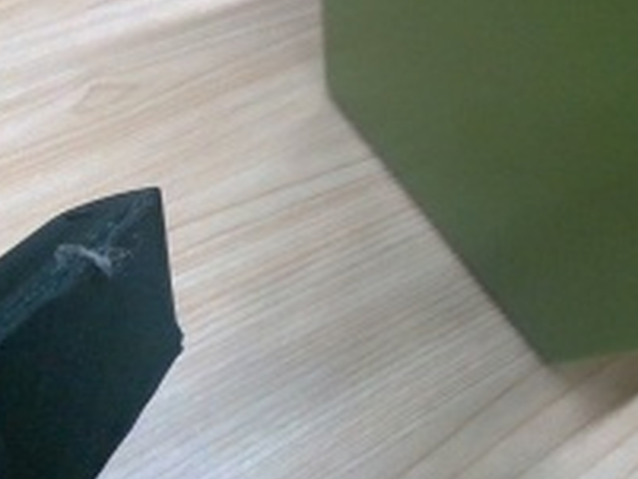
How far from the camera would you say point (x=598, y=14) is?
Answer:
Around 4.1 inches
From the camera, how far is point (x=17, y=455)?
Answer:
Around 2.7 inches
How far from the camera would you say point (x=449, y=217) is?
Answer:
Around 7.4 inches
